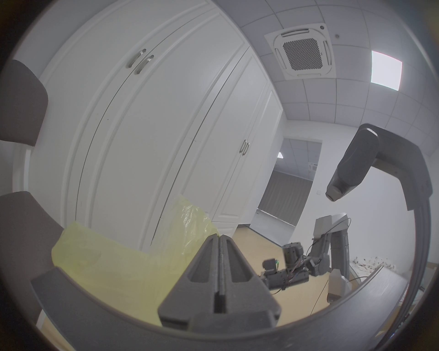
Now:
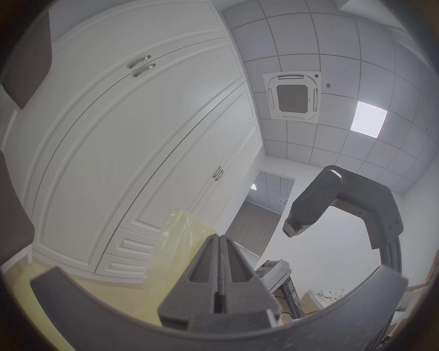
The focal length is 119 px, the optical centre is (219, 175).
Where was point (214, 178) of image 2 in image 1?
[241, 153]
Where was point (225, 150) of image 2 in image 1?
[246, 122]
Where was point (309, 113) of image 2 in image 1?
[325, 67]
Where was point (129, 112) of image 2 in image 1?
[143, 109]
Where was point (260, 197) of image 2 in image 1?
[288, 165]
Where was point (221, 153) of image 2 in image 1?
[243, 126]
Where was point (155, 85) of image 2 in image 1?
[160, 75]
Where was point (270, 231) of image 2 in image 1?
[303, 198]
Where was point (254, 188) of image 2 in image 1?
[281, 156]
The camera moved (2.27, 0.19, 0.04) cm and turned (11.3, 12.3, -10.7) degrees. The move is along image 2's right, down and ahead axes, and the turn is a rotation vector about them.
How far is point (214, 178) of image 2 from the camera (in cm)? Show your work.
Match in image 1: (241, 153)
Lens distortion: small
With the camera's turn undone = (241, 153) rotated by (-11.3, -12.3, 10.7) degrees = (217, 179)
Parallax in x = 217 - 214 = 3 px, too small to triangulate
Estimated depth ≈ 88.6 cm
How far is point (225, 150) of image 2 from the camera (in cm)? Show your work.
Match in image 1: (246, 122)
Lens distortion: small
With the camera's turn undone = (246, 122) rotated by (-11.3, -12.3, 10.7) degrees = (226, 152)
Parallax in y = 152 - 150 = 2 px, too small to triangulate
Estimated depth ≈ 89.3 cm
